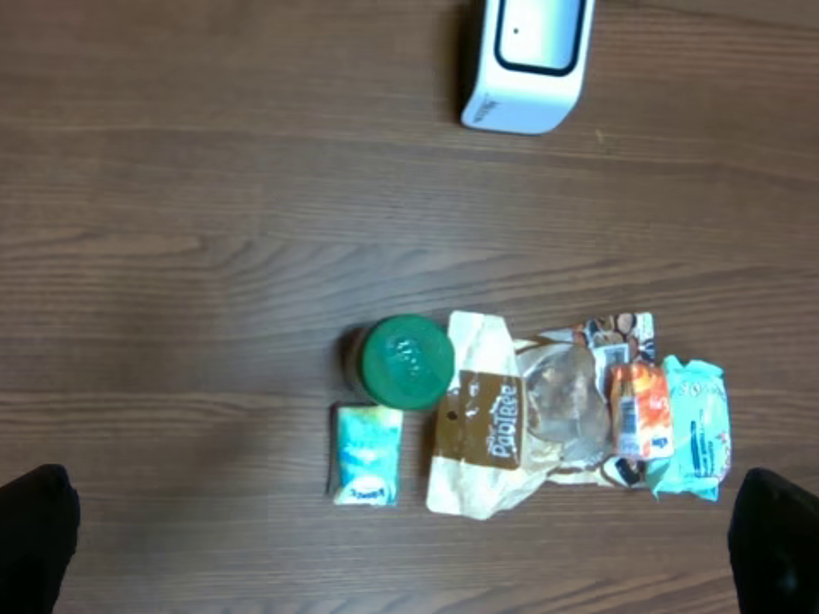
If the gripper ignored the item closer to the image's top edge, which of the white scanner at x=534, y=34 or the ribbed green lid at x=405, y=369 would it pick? the ribbed green lid
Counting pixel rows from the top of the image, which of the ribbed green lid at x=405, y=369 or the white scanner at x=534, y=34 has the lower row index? the white scanner
